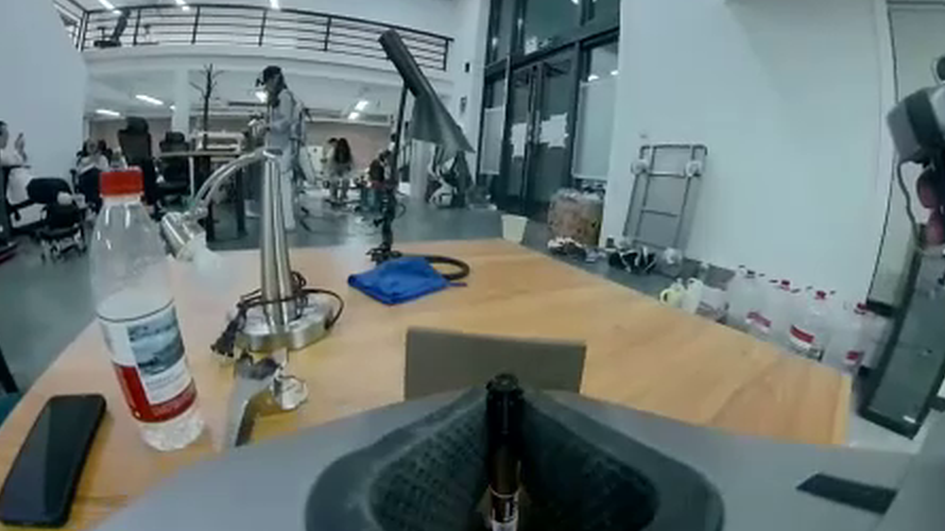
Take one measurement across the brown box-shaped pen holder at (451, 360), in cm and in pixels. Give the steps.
Physical size ≈ 8.2 cm
Opposite edges: (404, 364), (582, 364)
Apparent size = 582 - 404 = 178 px
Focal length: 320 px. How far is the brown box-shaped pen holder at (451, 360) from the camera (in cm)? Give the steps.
Depth = focal length · physical size / apparent size = 320 · 8.2 / 178 = 14.7 cm
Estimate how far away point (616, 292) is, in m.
0.696
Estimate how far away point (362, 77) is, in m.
4.942
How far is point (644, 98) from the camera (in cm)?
276.8
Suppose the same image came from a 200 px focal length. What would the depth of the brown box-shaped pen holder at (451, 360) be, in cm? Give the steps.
Depth = focal length · physical size / apparent size = 200 · 8.2 / 178 = 9.2 cm
